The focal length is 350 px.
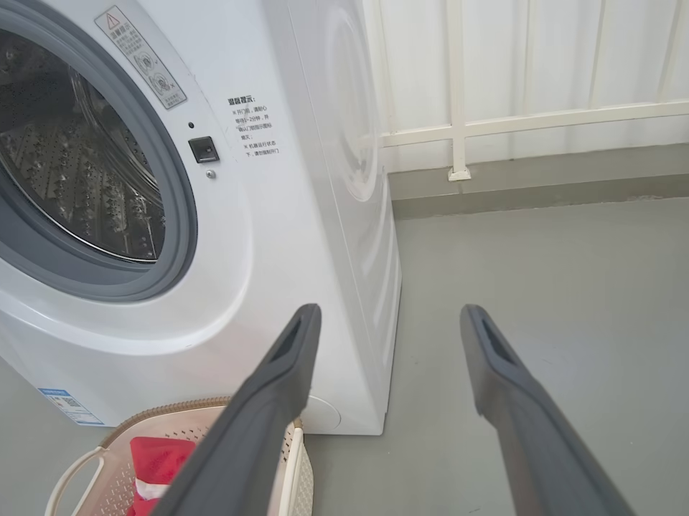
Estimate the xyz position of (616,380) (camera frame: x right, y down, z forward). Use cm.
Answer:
(41.3, 18.8, 49.0)

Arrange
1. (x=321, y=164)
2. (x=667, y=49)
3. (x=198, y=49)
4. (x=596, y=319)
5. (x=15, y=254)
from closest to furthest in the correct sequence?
1. (x=198, y=49)
2. (x=321, y=164)
3. (x=15, y=254)
4. (x=596, y=319)
5. (x=667, y=49)

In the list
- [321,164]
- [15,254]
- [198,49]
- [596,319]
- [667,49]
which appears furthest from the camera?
[667,49]

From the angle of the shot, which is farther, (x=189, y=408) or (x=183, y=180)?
(x=189, y=408)

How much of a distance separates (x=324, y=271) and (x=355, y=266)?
0.232ft

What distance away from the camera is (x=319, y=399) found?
462 mm

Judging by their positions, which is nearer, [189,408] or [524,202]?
[189,408]

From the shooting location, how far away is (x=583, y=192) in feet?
3.118

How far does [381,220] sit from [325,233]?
0.832 feet

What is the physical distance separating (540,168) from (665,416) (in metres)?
0.812

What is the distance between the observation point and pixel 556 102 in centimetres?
94.7

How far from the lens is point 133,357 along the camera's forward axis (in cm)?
48.5

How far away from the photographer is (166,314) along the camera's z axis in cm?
45.3

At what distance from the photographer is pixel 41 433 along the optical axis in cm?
70.2

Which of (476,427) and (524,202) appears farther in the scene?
(524,202)

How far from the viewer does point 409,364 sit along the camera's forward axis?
24.39 inches

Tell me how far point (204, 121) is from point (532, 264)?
75.1cm

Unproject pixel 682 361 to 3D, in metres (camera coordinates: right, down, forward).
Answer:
(0.526, 0.162, 0.484)

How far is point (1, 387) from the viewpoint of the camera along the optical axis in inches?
33.26

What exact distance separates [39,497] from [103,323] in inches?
14.28

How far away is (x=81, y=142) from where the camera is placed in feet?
1.996

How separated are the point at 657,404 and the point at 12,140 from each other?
939mm

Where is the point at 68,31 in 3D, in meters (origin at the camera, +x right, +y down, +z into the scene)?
(-0.215, -0.177, 0.281)
